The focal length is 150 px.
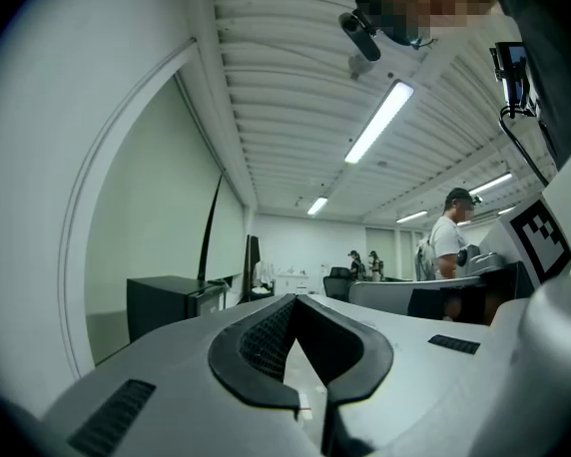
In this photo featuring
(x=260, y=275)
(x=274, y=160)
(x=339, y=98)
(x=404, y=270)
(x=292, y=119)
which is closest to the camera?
(x=339, y=98)

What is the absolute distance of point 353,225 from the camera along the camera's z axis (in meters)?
5.22

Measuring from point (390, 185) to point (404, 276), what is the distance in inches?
159.51

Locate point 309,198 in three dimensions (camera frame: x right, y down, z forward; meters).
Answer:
(0.689, -0.859, 4.147)

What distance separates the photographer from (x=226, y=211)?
9.251ft

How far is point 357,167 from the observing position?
227.0 cm

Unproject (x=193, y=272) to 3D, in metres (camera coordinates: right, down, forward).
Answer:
(-1.183, 0.577, 1.743)

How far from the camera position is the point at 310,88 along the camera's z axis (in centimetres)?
122.5

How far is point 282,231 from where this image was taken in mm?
4999

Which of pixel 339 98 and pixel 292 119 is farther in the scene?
pixel 292 119

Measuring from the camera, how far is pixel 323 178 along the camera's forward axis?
305.1 centimetres

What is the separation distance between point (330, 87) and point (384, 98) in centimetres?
58.4

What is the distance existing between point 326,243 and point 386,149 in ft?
11.72

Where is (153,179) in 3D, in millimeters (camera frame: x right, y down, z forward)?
(-1051, -379, 943)

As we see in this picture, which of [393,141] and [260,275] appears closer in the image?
[393,141]

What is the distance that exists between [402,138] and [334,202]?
269.7cm

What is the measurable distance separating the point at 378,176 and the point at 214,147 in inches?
119.93

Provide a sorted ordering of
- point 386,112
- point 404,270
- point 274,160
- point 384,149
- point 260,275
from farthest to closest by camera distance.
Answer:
point 404,270 > point 260,275 > point 274,160 > point 384,149 > point 386,112

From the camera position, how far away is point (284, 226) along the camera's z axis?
16.575 feet

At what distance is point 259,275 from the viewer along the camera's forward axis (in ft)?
11.82

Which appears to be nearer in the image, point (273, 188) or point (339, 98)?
point (339, 98)

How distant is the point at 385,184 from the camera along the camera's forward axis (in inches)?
115.17

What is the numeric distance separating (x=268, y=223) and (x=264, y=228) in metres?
0.22
